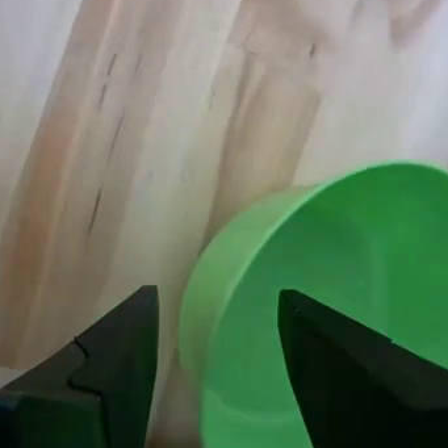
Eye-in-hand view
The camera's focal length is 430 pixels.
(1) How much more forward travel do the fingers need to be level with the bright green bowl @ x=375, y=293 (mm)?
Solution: 61
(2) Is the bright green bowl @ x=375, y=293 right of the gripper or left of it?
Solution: right
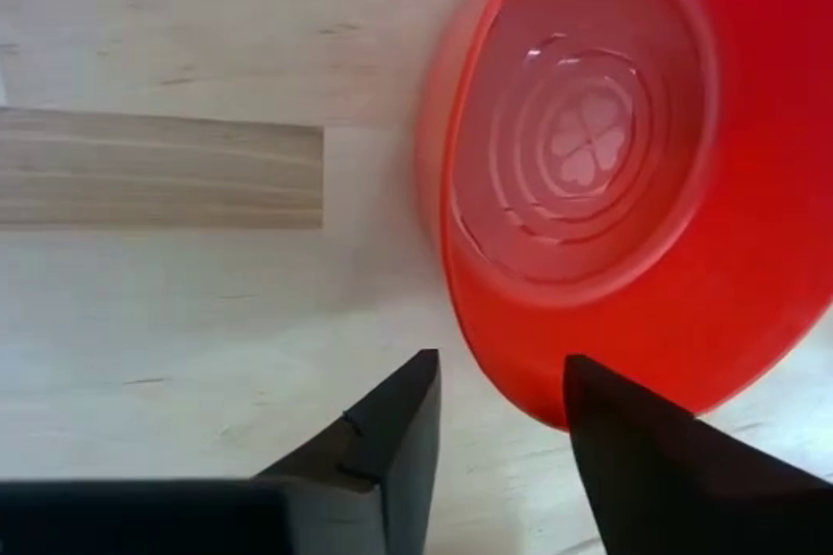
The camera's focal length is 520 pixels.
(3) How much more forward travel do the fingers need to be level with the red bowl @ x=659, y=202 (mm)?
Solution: 48
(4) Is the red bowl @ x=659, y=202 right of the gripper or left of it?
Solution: right
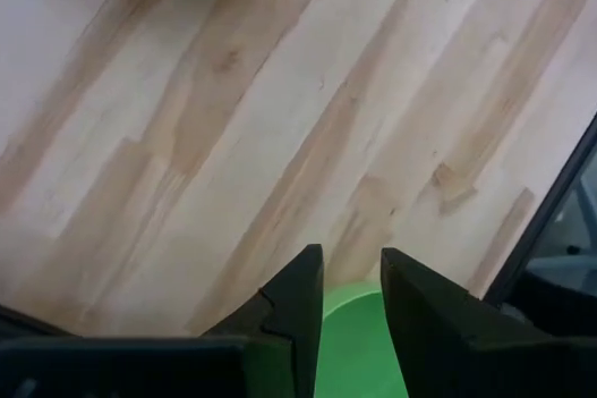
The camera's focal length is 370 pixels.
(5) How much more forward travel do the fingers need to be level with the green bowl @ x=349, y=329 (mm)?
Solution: 111
